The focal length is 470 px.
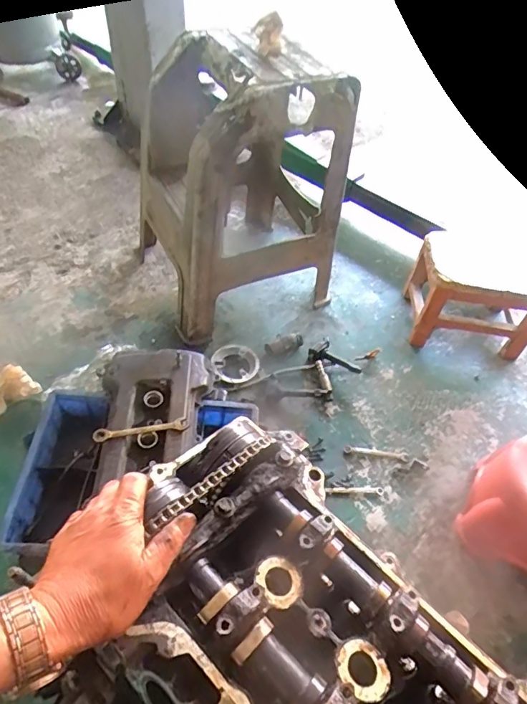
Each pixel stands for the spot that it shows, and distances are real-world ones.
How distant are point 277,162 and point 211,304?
459mm

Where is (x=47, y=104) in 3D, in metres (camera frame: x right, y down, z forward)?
(-0.814, -0.933, 1.768)

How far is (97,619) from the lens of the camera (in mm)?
304

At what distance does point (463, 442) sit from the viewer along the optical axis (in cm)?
108.9

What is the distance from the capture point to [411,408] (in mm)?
1141

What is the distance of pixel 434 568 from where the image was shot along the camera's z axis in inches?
36.10

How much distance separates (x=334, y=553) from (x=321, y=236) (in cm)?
88.9

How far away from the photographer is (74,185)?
1.63m

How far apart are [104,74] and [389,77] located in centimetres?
153.0

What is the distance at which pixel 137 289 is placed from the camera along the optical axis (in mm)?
1337

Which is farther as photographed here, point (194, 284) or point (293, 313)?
point (293, 313)

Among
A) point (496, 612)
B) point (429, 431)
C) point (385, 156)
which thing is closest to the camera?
point (496, 612)

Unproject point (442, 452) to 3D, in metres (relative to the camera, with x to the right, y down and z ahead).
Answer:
(0.408, 0.230, 1.071)

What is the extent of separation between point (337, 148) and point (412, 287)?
447 mm

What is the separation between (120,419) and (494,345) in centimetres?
97.9

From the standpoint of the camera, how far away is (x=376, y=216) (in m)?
1.64

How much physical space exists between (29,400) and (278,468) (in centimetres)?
81.0

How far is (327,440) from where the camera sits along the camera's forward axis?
1078mm

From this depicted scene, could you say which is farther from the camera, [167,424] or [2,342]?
[2,342]

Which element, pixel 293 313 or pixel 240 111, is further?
pixel 293 313

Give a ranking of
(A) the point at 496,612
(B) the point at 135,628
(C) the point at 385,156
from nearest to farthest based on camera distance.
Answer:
(B) the point at 135,628 < (A) the point at 496,612 < (C) the point at 385,156

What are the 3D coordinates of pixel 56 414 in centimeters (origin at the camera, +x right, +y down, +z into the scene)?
(-42.1, 12.6, 95.3)

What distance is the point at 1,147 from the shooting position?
154.3 centimetres
